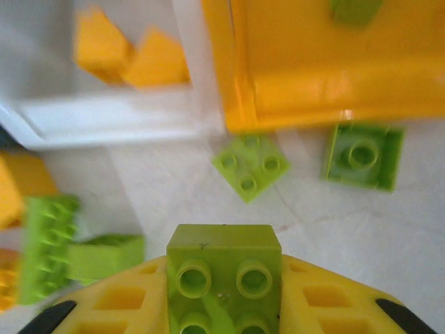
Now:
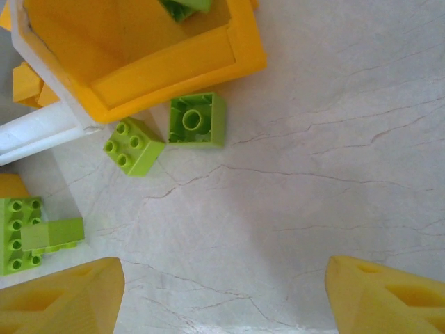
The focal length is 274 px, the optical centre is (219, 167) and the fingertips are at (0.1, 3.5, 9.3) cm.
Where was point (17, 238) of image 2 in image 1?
[50, 254]
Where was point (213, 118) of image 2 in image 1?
[399, 158]
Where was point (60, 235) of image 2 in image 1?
[128, 263]
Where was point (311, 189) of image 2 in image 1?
out of view
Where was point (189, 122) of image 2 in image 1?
[356, 156]
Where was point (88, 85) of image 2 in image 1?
[248, 82]
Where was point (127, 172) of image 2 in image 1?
[248, 200]
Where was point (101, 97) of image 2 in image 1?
[257, 99]
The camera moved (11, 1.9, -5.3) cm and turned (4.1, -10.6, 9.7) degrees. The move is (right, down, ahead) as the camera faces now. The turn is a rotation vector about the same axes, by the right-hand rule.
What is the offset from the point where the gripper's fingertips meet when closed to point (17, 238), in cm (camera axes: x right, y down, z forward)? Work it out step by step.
Match in image 1: (50, 254)
Lens distortion: small
Without the rotation = (50, 254) rotated by (-4.1, 10.6, -9.7) degrees = (127, 289)
Shift in x = 127 − 17 = 110 px
Pixels from centre = 127 − 219 = -92 px
Depth = (focal length × move right − pixels from centre × move ahead) / shift = (274 × 11 − (-92) × (-5.3)) / 110 = (3014 − 487.6) / 110 = 2526.4 / 110 = 23.0 cm
Right of the camera ≈ -17.2 cm
Down from the camera ≈ 6.0 cm
From the fingertips = (right, down, depth) − fingertips = (-17.2, 6.0, 23.0) − (0.1, 3.5, 9.3) = (-17.3, 2.5, 13.7) cm
Between the fingers? no
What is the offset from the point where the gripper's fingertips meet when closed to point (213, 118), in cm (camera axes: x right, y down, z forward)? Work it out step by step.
Match in image 1: (399, 158)
Lens distortion: small
Without the rotation = (399, 158) rotated by (-4.1, 10.6, -9.7) degrees = (478, 138)
Shift in x = 478 − 213 = 265 px
Pixels from centre = 478 − 219 = 259 px
Depth = (focal length × move right − pixels from centre × move ahead) / shift = (274 × 11 − 259 × (-5.3)) / 265 = (3014 − (-1372.7)) / 265 = 4386.7 / 265 = 16.6 cm
Right of the camera = (x − centre x) × depth / focal length = (213 − 219) × 16.6 / 274 = -0.4 cm
Down from the camera = (y − centre y) × depth / focal length = (118 − 167) × 16.6 / 274 = -3.0 cm
From the fingertips = (right, down, depth) − fingertips = (-0.4, -3.0, 16.6) − (0.1, 3.5, 9.3) = (-0.5, -6.5, 7.3) cm
Between the fingers? no
